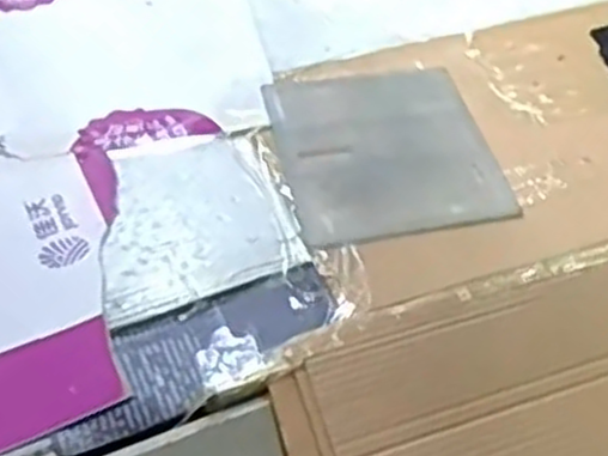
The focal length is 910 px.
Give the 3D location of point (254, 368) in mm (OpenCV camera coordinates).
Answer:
(-34, 100, 669)

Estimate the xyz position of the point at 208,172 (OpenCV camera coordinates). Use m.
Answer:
(-0.086, -0.051, 0.840)

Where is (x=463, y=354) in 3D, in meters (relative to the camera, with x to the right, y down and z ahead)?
(0.120, 0.094, 0.680)

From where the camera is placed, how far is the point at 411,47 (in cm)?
98.0

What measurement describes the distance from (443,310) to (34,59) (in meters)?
0.543

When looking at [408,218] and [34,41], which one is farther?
[34,41]

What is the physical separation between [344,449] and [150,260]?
0.769 ft

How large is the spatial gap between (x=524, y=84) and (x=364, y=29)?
19.2 centimetres

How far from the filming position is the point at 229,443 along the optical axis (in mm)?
649

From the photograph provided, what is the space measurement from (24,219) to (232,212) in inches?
6.84

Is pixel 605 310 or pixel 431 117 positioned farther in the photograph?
pixel 431 117

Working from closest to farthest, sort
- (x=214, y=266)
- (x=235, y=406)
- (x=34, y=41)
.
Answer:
1. (x=235, y=406)
2. (x=214, y=266)
3. (x=34, y=41)

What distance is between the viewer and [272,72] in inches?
37.18

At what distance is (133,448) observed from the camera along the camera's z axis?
648mm

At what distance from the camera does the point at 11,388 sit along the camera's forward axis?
2.252 ft

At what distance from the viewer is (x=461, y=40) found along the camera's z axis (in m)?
0.988

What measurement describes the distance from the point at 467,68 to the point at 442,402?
0.417 metres

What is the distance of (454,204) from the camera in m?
0.804

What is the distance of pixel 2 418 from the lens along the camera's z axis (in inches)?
26.24

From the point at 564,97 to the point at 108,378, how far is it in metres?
0.538

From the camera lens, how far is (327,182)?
2.721 ft

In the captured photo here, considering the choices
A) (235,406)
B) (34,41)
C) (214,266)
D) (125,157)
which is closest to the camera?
(235,406)

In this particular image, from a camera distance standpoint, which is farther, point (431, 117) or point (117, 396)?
point (431, 117)
